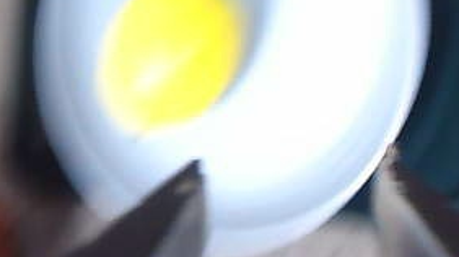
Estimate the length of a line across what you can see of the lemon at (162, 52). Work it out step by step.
Actual size ≈ 6.8 cm
Edge pixels: (97, 70), (245, 30)
Size in the image = √((245 - 97)² + (70 - 30)²) = 153 px
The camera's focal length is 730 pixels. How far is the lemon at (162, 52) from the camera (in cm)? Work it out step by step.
Depth = focal length · actual size / size in the image = 730 · 6.8 / 153 = 32.4 cm
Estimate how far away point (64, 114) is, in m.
0.363
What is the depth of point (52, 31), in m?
0.369
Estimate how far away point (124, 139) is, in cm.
36.5
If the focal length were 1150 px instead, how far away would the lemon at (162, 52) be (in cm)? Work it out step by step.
Depth = focal length · actual size / size in the image = 1150 · 6.8 / 153 = 51.1 cm
